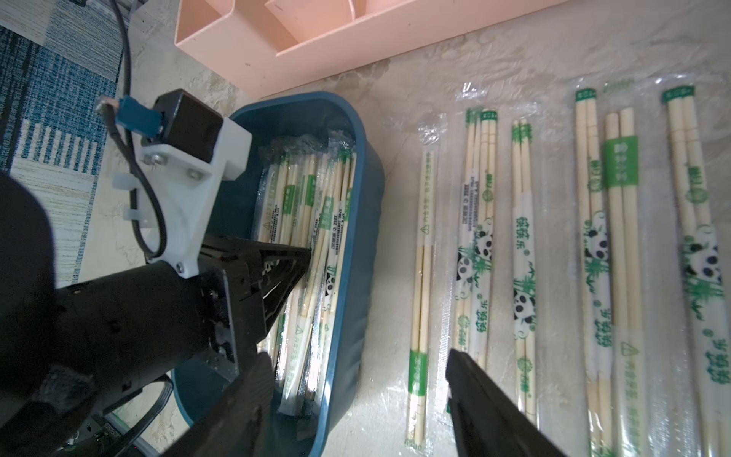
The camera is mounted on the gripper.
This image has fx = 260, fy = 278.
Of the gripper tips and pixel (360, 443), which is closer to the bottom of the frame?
Pixel (360, 443).
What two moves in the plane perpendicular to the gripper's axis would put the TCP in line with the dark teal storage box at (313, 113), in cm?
Left by 4 cm; up by 7 cm.
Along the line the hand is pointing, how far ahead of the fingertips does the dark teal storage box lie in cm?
15 cm.
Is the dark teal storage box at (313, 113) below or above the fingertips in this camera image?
Above.
